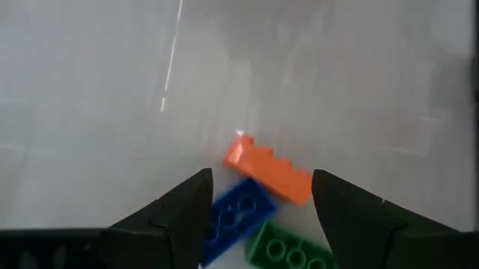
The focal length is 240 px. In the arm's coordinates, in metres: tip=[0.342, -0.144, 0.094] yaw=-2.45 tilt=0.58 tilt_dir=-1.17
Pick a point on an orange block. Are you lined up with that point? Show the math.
Orange block: pixel (250, 158)
Spot straight below the gripper: (241, 182)
Gap right in the image ≈ 0.006 m
Gap up in the image ≈ 0.016 m
Image right, in the arm's axes = (cos(yaw), sin(yaw)) = (cos(-2.45), sin(-2.45)) = (-0.770, -0.638)
Image up, in the arm's axes = (-sin(yaw), cos(yaw)) = (0.638, -0.770)
Move = gap right · image right + gap up · image up = 0.006 · (-0.770, -0.638) + 0.016 · (0.638, -0.770) = (0.006, -0.016) m
Goal = tip + move = (0.342, -0.144) + (0.006, -0.016) = (0.348, -0.160) m
Length of the move = √(0.006² + (-0.016)²) = 0.017 m
Lined up (within 0.02 m)? 0.017 < 0.02, so yes
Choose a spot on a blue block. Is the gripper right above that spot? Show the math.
Blue block: pixel (242, 209)
Spot straight below the gripper: (241, 182)
Gap right in the image ≈ 0.001 m
Gap up in the image ≈ -0.018 m
Image right, in the arm's axes = (cos(yaw), sin(yaw)) = (cos(-2.45), sin(-2.45)) = (-0.770, -0.638)
Image up, in the arm's axes = (-sin(yaw), cos(yaw)) = (0.638, -0.770)
Move = gap right · image right + gap up · image up = 0.001 · (-0.770, -0.638) + (-0.018) · (0.638, -0.770) = (-0.012, 0.013) m
Goal = tip + move = (0.342, -0.144) + (-0.012, 0.013) = (0.330, -0.131) m
Length of the move = √((-0.012)² + 0.013²) = 0.018 m
Lined up (within 0.02 m)? 0.018 < 0.02, so yes
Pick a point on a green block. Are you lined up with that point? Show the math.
Green block: pixel (278, 250)
Spot straight below the gripper: (241, 182)
Gap right in the image ≈ 0.027 m
Gap up in the image ≈ -0.047 m
Image right, in the arm's axes = (cos(yaw), sin(yaw)) = (cos(-2.45), sin(-2.45)) = (-0.770, -0.638)
Image up, in the arm's axes = (-sin(yaw), cos(yaw)) = (0.638, -0.770)
Move = gap right · image right + gap up · image up = 0.027 · (-0.770, -0.638) + (-0.047) · (0.638, -0.770) = (-0.051, 0.019) m
Goal = tip + move = (0.342, -0.144) + (-0.051, 0.019) = (0.291, -0.125) m
Length of the move = √((-0.051)² + 0.019²) = 0.054 m
Lined up (within 0.02 m)? 0.054 ≥ 0.02, so no
